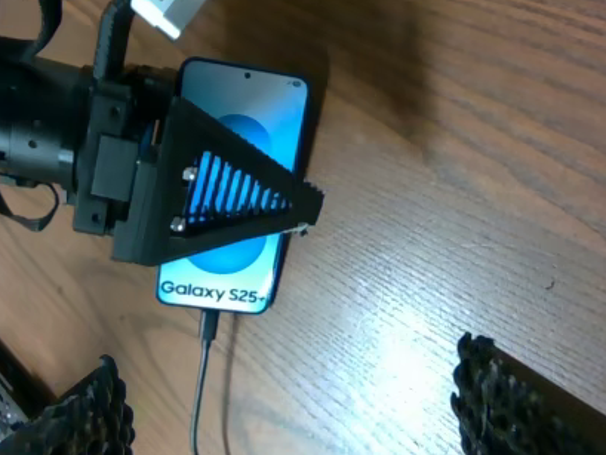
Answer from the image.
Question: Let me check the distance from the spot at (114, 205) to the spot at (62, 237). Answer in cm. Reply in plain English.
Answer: 30.5 cm or so.

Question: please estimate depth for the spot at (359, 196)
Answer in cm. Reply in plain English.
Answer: I'd estimate 28.5 cm.

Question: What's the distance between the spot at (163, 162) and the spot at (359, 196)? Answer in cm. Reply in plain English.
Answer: Best guess: 14.0 cm.

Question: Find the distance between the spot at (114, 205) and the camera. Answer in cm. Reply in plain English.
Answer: Estimated at 19.3 cm.

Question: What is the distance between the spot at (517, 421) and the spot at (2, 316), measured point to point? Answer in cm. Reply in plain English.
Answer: ~61.1 cm

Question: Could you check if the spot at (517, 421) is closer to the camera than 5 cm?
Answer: No.

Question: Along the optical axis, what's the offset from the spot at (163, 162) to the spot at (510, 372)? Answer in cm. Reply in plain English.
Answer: I'd say -9.3 cm.

